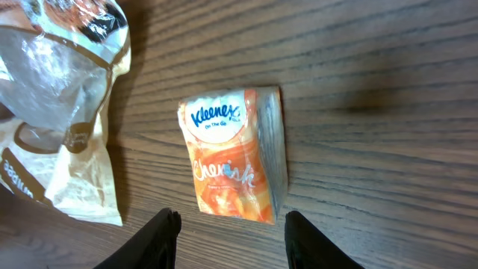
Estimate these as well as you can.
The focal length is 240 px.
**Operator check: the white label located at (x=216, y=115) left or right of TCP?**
The white label located at (x=216, y=115) lies to the gripper's left.

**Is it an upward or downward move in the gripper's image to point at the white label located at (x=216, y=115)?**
In the camera picture, the vertical way to aim at the white label located at (x=216, y=115) is up.

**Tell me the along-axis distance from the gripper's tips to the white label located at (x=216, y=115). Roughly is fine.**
Along where the gripper points, the separation between its tips and the white label located at (x=216, y=115) is 4 cm.

